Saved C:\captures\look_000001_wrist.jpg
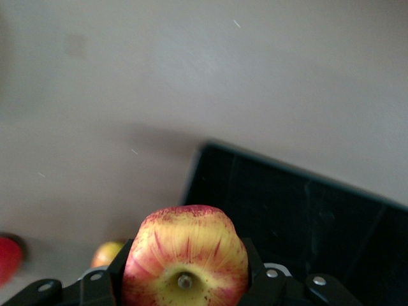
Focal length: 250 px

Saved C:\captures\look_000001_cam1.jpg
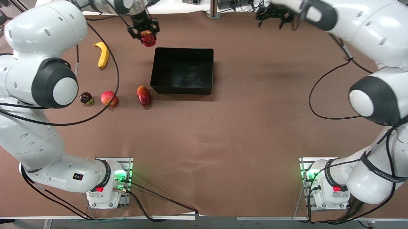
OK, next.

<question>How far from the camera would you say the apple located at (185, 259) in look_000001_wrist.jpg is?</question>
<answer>About 0.123 m.</answer>
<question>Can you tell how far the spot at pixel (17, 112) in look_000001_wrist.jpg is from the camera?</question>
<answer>Looks like 0.346 m.</answer>
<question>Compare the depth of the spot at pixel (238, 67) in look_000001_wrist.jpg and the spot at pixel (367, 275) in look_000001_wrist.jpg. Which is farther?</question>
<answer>It's the spot at pixel (367, 275) in look_000001_wrist.jpg.</answer>
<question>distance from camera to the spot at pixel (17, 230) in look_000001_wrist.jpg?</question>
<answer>It's 0.390 m away.</answer>
